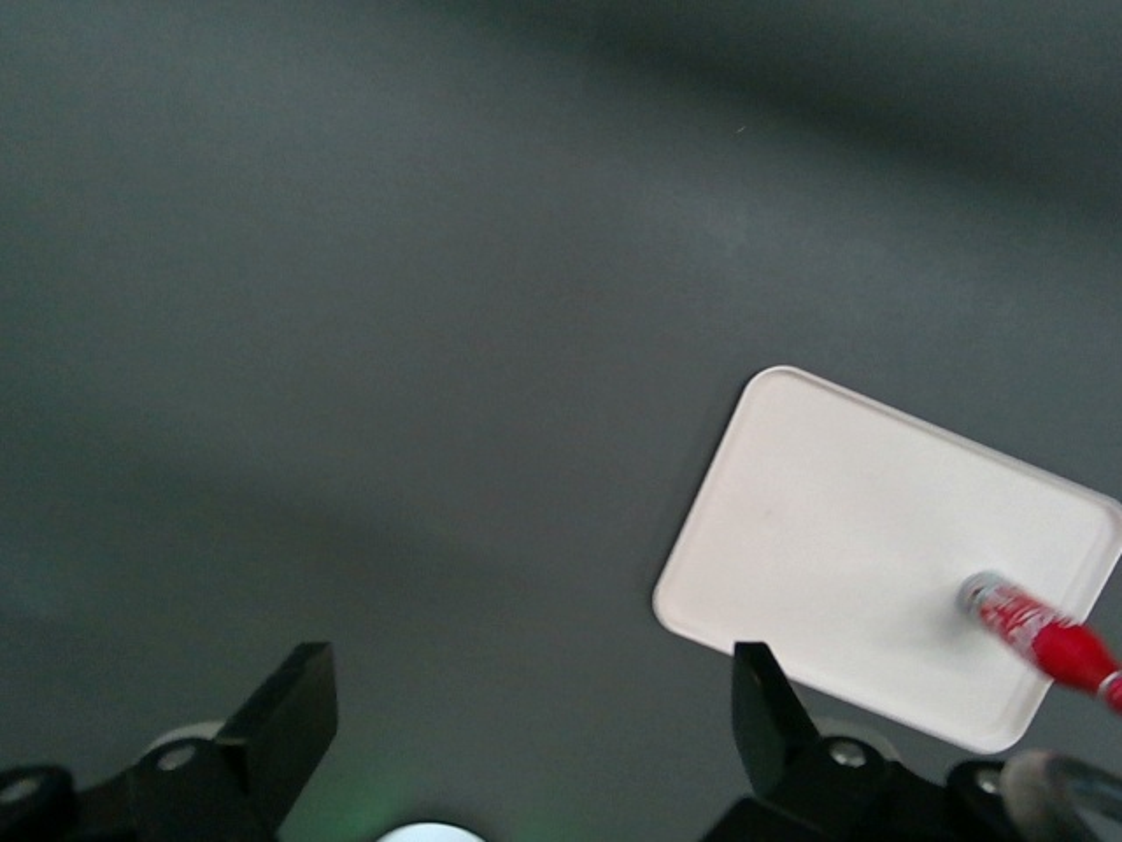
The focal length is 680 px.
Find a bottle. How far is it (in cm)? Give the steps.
Pixel: (1038, 635)
Edges: (1032, 666), (1061, 615)
Span in the image = √((1061 - 1032)² + (666 - 615)²) = 59 px
Real span ≈ 4.5 cm
Distance from the camera = focal length · real span / span in the image = 680 · 4.5 / 59 = 51.9 cm
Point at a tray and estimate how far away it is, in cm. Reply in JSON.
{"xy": [842, 546], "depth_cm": 61.2}
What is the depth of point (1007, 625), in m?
0.544
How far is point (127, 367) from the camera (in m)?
0.598
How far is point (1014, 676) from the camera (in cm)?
62.8
